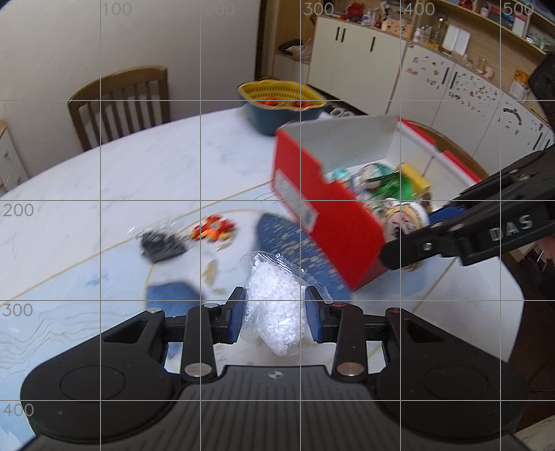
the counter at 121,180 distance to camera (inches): 15.5
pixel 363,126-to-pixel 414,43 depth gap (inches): 36.8
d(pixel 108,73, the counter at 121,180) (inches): 31.3
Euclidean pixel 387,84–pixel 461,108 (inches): 26.2
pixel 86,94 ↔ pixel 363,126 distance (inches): 39.7
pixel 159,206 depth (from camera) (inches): 14.3
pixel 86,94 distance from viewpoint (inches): 27.8
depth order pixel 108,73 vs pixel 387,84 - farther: pixel 387,84
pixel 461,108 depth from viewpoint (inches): 52.2
